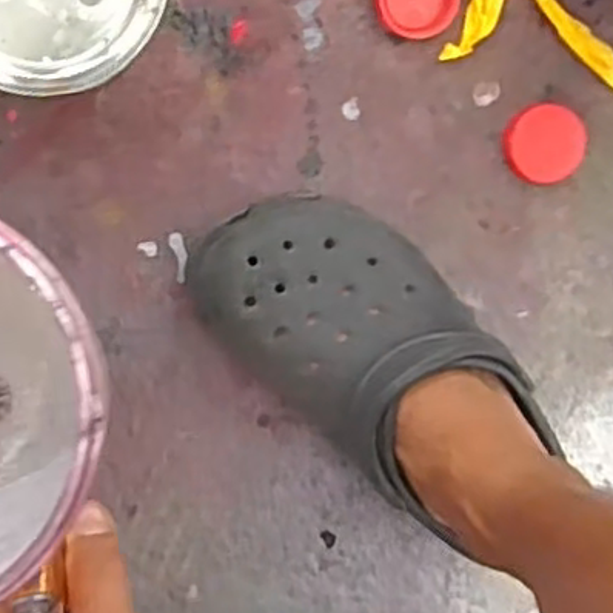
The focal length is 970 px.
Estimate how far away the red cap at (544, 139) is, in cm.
57.3
